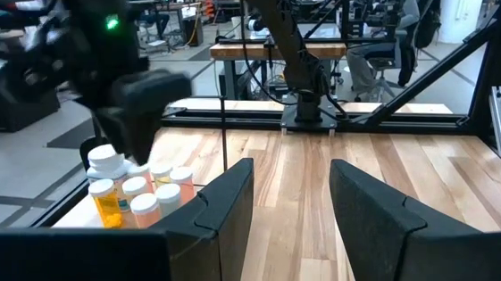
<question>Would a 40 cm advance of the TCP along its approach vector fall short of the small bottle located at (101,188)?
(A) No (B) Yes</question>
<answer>(A) No</answer>
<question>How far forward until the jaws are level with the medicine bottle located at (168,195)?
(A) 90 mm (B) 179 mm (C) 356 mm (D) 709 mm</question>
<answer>(B) 179 mm</answer>
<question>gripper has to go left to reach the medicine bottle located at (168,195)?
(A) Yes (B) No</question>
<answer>(A) Yes</answer>
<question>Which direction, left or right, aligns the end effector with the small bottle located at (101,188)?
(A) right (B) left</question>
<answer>(B) left</answer>
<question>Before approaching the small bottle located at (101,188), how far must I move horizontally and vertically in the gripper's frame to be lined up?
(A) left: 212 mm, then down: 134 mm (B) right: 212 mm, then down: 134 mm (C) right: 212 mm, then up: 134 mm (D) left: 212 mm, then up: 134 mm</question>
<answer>(A) left: 212 mm, then down: 134 mm</answer>
